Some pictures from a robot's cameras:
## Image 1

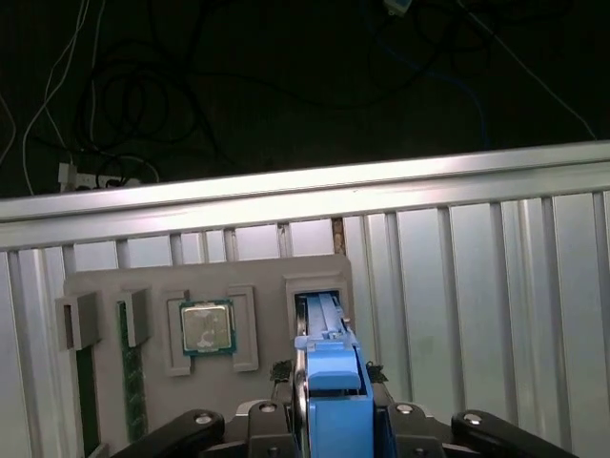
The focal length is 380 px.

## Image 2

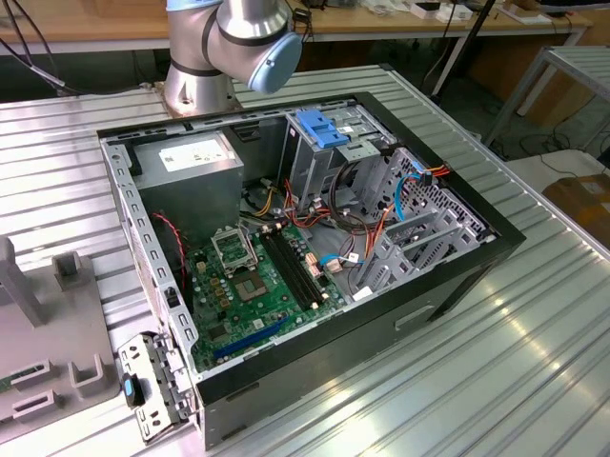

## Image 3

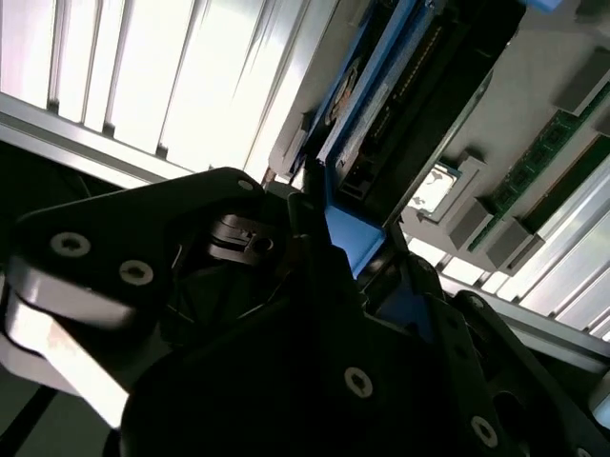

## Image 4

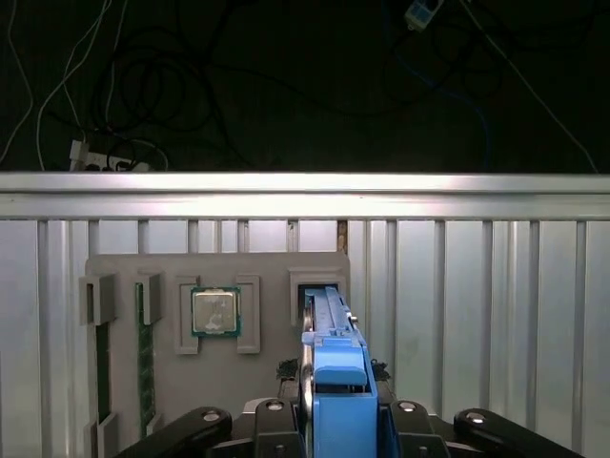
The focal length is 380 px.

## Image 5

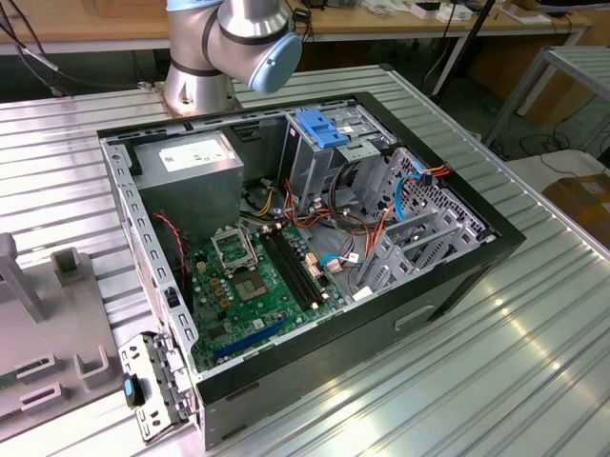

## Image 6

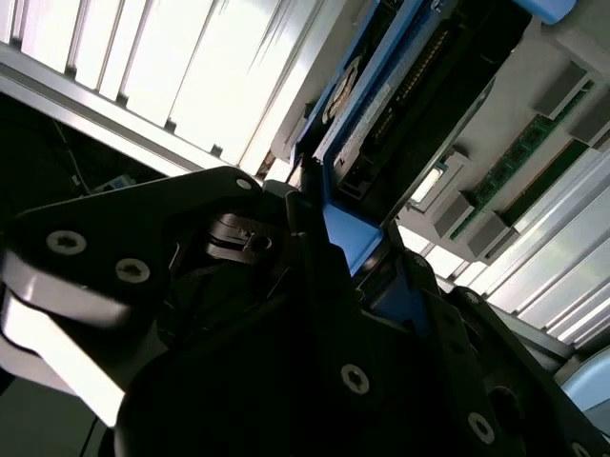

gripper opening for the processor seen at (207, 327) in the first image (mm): 36
